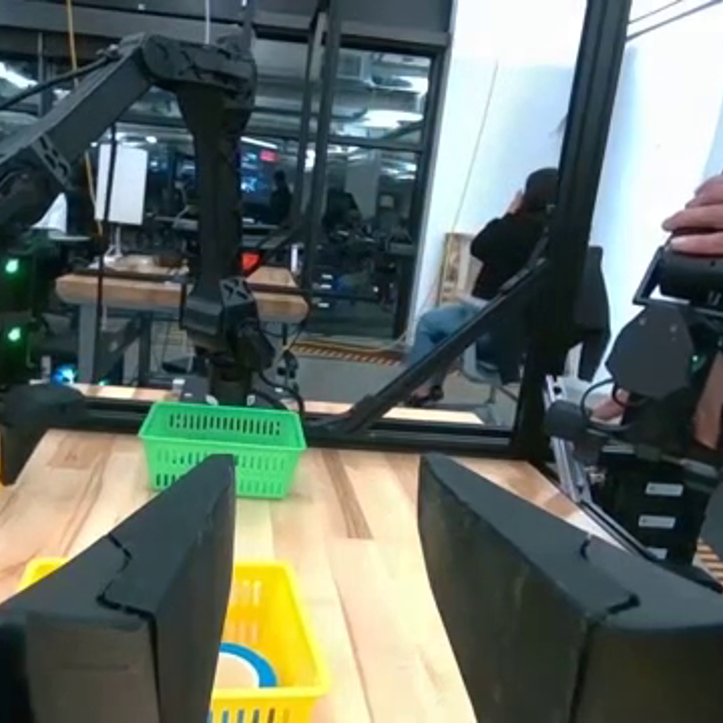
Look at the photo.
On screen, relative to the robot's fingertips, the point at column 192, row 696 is lower.
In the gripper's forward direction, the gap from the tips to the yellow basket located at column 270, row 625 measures 21.4cm.
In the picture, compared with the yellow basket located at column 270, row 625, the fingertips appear higher.
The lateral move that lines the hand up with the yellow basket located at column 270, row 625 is 1.2cm left.
